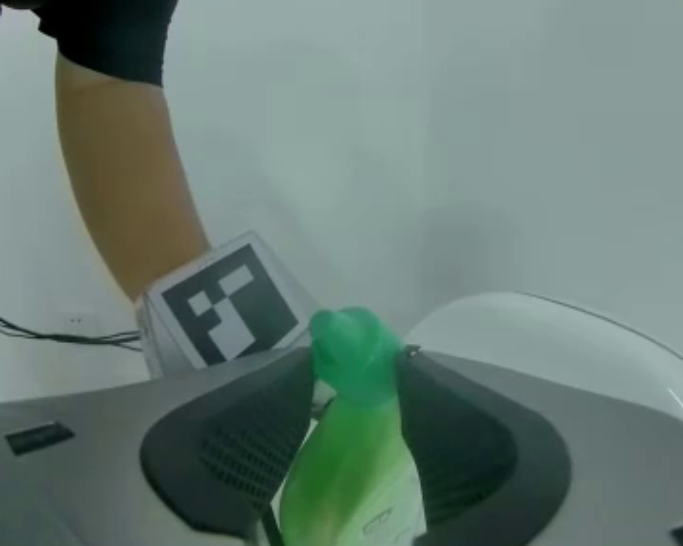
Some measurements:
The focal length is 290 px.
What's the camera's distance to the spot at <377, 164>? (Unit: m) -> 0.792 m
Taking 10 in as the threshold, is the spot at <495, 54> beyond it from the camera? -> Yes
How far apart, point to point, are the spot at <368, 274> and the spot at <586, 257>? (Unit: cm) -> 57.6 cm
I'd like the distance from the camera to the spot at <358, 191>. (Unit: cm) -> 78.9 cm
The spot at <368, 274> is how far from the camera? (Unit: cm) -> 86.5 cm
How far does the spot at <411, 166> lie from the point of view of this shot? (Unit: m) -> 0.822 m
